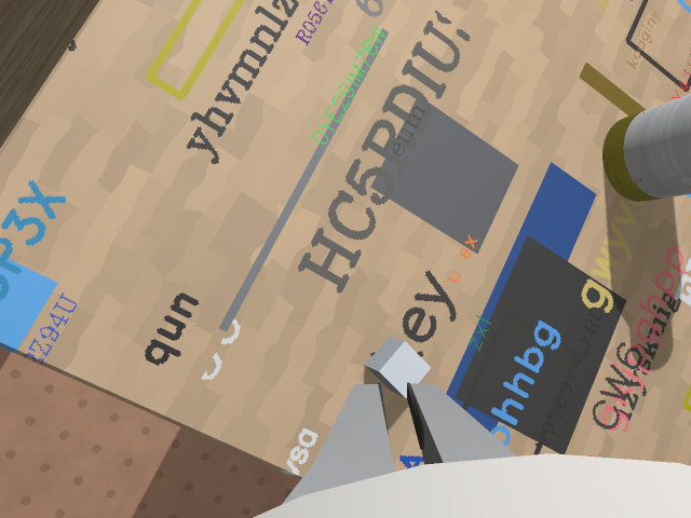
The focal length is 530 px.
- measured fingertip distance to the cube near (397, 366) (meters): 0.115
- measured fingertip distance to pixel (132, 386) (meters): 0.141
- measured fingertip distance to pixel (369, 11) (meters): 0.206
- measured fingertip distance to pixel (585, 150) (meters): 0.234
